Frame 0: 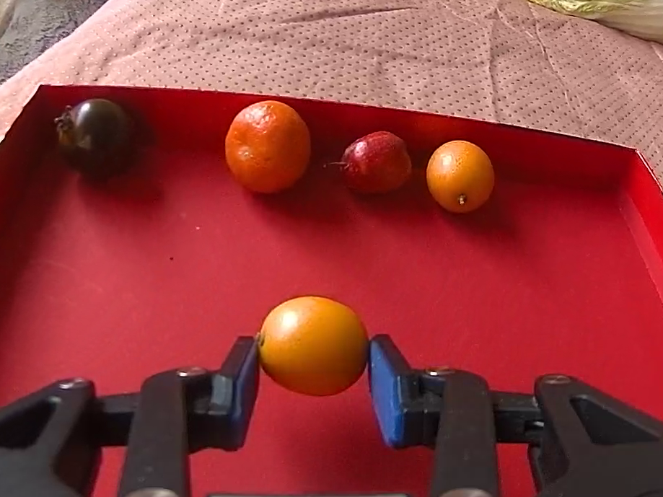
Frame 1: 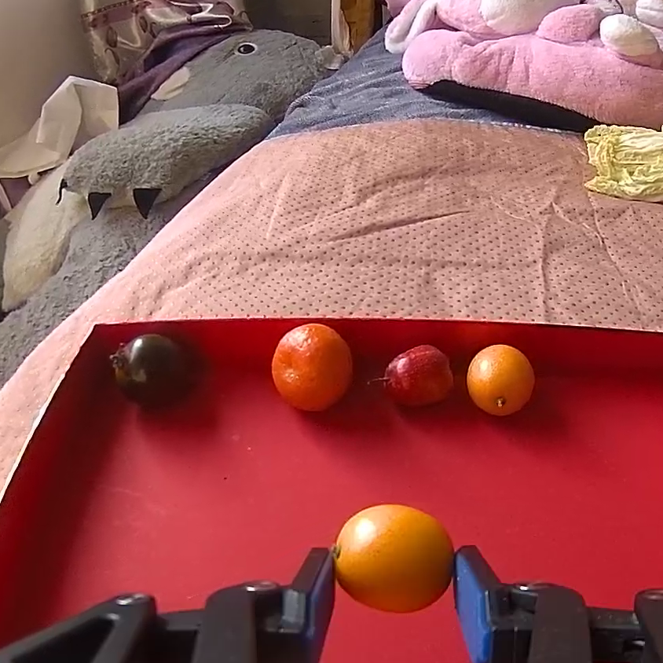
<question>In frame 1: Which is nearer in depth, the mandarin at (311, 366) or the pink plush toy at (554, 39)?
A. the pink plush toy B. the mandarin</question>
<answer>B.</answer>
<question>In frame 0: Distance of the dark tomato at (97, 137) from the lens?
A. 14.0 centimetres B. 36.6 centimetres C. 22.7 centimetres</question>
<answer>C.</answer>
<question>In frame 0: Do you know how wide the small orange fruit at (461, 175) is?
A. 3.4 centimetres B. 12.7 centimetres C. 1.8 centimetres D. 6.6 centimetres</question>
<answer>A.</answer>
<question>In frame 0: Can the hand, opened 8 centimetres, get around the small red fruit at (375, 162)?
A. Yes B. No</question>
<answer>A.</answer>
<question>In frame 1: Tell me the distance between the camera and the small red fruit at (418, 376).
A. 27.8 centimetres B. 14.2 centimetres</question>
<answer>A.</answer>
